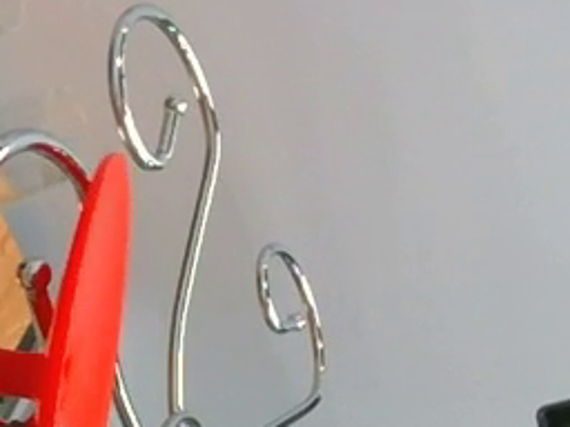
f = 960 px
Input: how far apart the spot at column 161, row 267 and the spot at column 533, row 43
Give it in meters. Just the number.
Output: 0.36
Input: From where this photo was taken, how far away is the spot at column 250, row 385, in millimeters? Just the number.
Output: 954
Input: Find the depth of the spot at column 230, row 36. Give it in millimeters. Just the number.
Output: 819
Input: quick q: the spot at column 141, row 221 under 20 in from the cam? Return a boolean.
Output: False
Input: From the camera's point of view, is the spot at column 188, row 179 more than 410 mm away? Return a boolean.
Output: True
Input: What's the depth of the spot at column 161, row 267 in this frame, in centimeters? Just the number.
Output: 91
